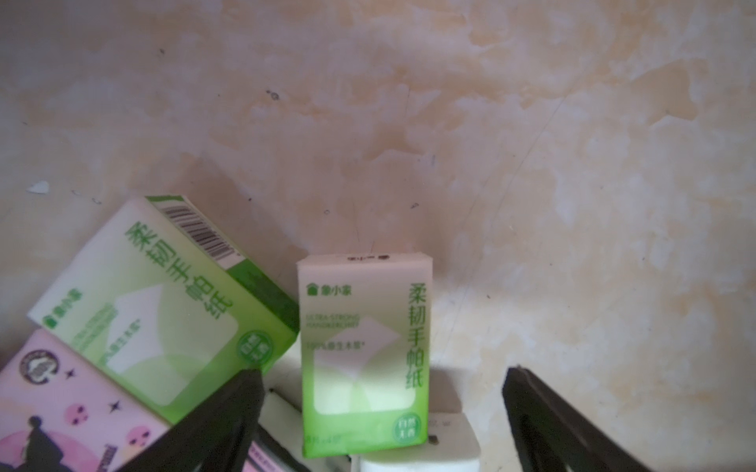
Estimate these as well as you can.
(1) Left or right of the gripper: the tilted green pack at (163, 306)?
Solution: left
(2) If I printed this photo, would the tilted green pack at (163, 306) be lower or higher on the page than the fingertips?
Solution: higher
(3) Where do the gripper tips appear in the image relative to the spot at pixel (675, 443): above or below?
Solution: above
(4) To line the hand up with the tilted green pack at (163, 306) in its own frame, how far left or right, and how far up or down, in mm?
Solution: 73 to the left, 28 up
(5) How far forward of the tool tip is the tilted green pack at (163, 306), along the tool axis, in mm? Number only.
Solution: 6
